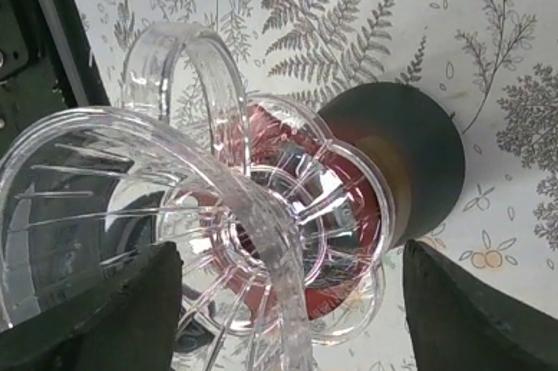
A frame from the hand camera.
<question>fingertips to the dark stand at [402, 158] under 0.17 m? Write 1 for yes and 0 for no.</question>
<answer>1</answer>
